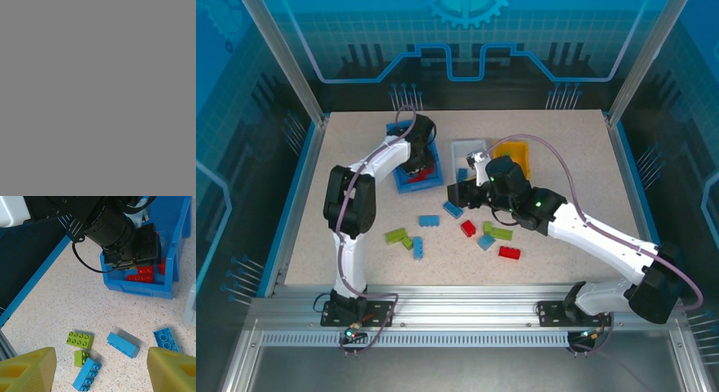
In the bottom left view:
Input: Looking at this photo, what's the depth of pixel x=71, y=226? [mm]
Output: Approx. 201 millimetres.
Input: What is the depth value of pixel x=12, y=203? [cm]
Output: Approx. 13.5 centimetres.
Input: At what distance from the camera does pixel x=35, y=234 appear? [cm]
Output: Approx. 62.6 centimetres.
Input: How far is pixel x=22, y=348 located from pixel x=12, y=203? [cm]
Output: Approx. 44.5 centimetres.
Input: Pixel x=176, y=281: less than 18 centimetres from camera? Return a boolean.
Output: False
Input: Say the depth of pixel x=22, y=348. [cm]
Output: Approx. 47.6 centimetres.
